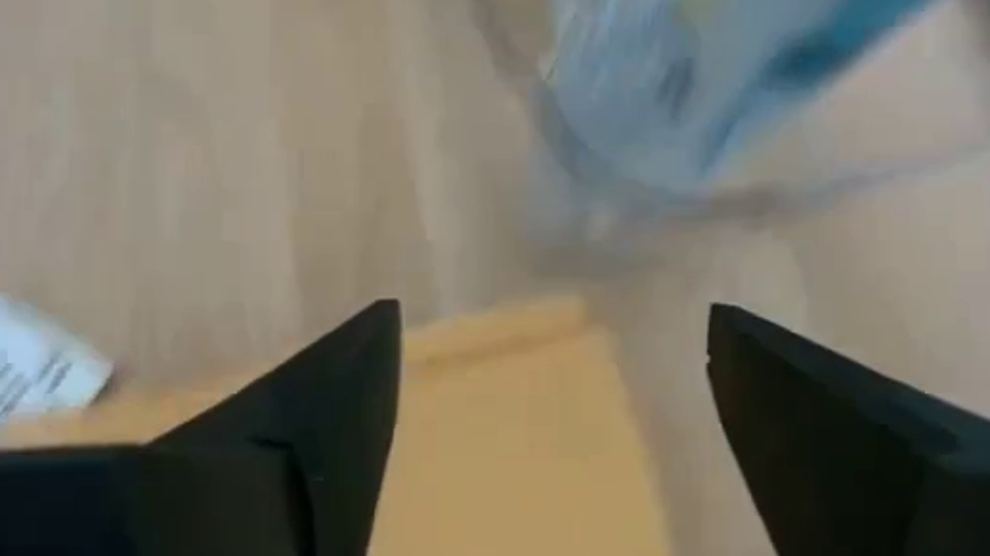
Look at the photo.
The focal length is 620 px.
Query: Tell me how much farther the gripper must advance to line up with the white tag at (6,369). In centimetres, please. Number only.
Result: 6.7
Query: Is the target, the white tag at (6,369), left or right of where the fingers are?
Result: left
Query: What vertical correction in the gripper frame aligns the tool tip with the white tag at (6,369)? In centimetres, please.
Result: down by 5.6
